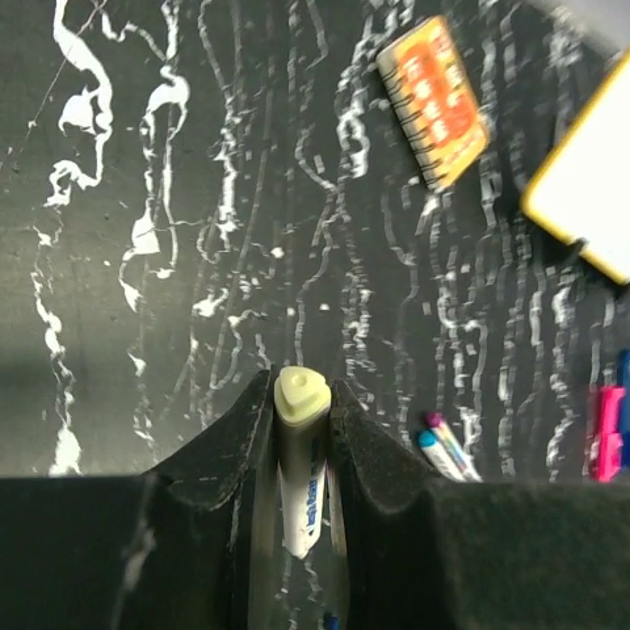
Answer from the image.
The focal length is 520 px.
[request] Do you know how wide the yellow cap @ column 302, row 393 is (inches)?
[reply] About 0.5 in
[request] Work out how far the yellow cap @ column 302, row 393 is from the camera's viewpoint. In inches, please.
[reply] About 4.5 in
